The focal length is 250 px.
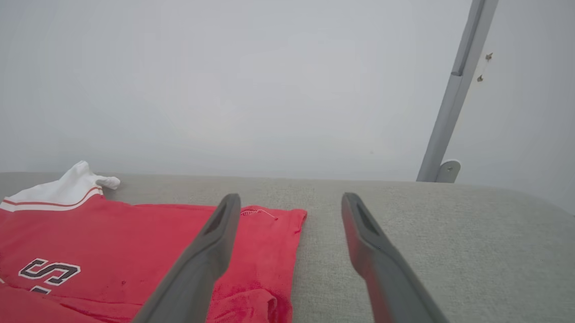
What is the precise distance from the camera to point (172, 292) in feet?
0.21

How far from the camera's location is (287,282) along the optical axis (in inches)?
8.58

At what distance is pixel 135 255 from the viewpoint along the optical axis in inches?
10.39

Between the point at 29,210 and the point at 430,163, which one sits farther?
the point at 430,163

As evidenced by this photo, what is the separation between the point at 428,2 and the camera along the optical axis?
0.36 metres

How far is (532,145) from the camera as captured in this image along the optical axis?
0.52 meters

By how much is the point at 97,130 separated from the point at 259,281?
52.0 centimetres

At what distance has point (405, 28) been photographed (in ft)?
1.26

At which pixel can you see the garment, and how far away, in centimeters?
(113, 238), 28.5 centimeters

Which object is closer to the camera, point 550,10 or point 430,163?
point 550,10

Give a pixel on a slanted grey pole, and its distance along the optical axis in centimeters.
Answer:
(460, 77), 45.6 centimeters

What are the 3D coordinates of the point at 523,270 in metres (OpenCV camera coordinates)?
(0.226, 0.105, 0.235)

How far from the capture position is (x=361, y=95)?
455 mm

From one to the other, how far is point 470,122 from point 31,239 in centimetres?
74.3

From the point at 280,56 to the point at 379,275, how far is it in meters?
0.41

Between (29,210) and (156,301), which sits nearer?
(156,301)

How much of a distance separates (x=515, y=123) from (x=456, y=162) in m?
0.13

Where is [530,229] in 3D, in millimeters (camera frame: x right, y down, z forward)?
(276, 77, 278)

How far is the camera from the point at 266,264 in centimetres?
23.4
